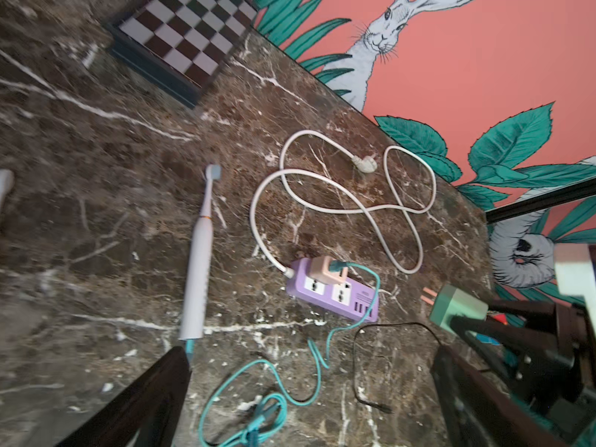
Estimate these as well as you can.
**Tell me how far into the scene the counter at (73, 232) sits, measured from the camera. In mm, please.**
roughly 276 millimeters

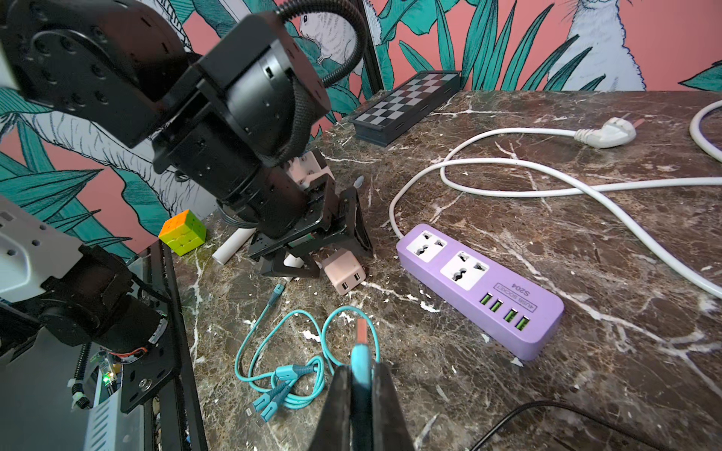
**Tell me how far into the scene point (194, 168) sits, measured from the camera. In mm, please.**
roughly 183 millimeters

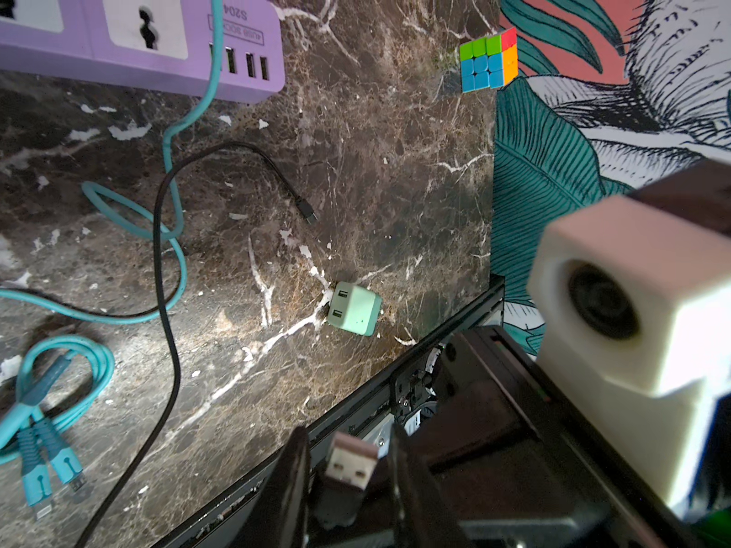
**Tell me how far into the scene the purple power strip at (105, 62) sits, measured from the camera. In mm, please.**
roughly 127 millimeters

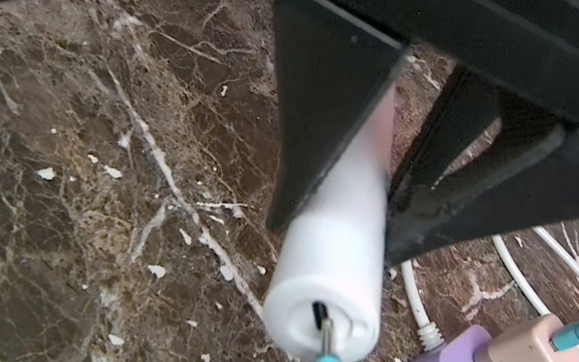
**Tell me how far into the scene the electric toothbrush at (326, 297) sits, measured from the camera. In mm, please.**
roughly 103 millimeters

